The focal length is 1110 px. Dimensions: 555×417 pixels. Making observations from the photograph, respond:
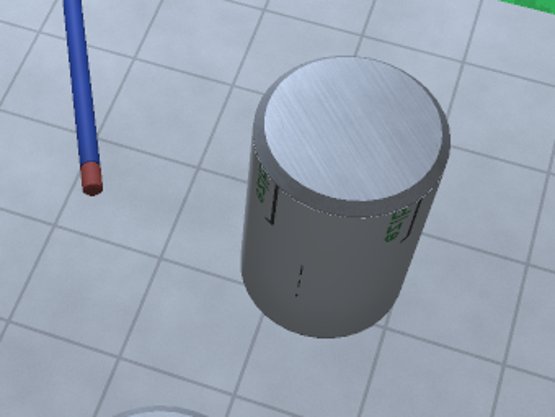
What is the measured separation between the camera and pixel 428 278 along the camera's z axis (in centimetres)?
51.4

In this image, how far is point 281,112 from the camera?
1.382 feet

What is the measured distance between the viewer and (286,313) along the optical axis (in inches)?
18.84

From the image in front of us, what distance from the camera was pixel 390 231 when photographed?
419mm

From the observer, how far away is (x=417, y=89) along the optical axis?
1.415 feet

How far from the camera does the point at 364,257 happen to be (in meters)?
0.431

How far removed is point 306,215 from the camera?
41.0 centimetres

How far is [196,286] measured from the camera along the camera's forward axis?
1.651 ft
